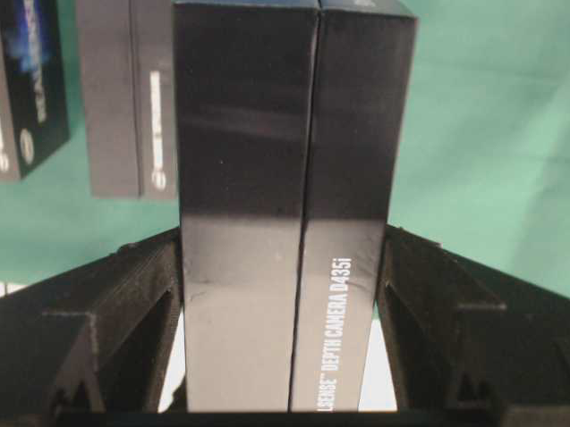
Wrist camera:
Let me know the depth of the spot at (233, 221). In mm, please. 139
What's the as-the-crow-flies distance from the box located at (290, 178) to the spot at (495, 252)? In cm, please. 39.9
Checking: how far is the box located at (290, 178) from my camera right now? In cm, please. 13.4
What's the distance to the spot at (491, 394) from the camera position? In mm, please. 80
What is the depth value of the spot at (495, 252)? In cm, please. 49.0
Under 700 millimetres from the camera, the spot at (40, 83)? yep
